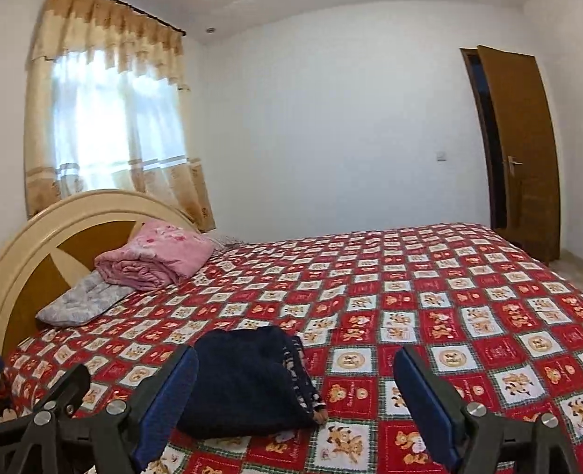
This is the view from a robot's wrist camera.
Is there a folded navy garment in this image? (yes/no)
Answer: yes
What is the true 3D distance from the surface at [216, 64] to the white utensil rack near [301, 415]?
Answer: This image doesn't seem to have a white utensil rack in it.
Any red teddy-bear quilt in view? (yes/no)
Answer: yes
